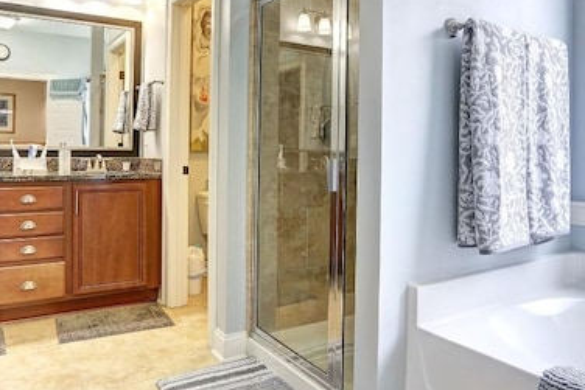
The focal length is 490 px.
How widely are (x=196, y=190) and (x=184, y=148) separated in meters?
0.77

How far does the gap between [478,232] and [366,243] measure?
0.38 m

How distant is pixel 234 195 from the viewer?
103 inches

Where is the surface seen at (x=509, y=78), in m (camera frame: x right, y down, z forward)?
(0.77, -0.41, 1.66)

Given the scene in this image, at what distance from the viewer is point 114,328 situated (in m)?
3.11

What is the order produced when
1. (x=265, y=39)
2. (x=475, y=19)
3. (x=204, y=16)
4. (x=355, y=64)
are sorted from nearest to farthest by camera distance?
1. (x=475, y=19)
2. (x=355, y=64)
3. (x=265, y=39)
4. (x=204, y=16)

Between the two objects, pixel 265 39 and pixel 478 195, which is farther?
pixel 265 39

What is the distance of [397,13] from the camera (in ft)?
5.05

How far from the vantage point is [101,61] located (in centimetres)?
374

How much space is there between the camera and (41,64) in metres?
3.55

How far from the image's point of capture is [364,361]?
5.48ft

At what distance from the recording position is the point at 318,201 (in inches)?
90.7

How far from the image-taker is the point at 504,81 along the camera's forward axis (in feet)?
5.39

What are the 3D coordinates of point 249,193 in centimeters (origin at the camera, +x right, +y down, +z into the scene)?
(-22, -2, 265)

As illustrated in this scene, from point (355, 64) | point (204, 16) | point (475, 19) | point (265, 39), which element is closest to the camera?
point (475, 19)

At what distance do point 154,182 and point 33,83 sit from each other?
3.64ft

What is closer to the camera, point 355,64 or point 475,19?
point 475,19

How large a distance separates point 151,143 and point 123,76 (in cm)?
62

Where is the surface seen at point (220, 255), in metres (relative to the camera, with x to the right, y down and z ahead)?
(-0.38, 0.32, 2.72)

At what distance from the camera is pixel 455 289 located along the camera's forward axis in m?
1.69

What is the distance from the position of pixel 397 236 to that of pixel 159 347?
176cm

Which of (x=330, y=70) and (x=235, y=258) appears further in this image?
(x=235, y=258)

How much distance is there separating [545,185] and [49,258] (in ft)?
9.47
